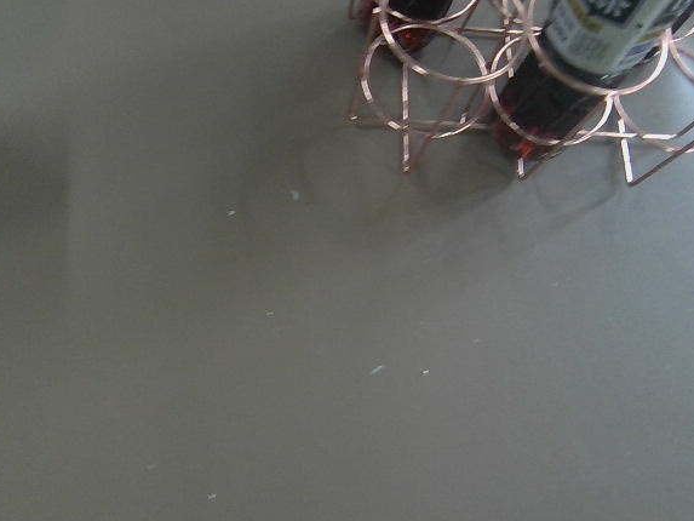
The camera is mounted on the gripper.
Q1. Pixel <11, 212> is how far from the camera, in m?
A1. 0.344 metres.

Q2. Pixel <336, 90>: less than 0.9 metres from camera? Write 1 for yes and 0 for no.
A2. 1

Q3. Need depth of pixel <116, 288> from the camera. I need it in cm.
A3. 33.7 centimetres.

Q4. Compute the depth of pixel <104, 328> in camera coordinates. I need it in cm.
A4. 32.8 centimetres.

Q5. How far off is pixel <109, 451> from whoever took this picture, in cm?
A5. 30.5 centimetres.

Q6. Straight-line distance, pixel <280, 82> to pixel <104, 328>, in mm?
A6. 210 millimetres.

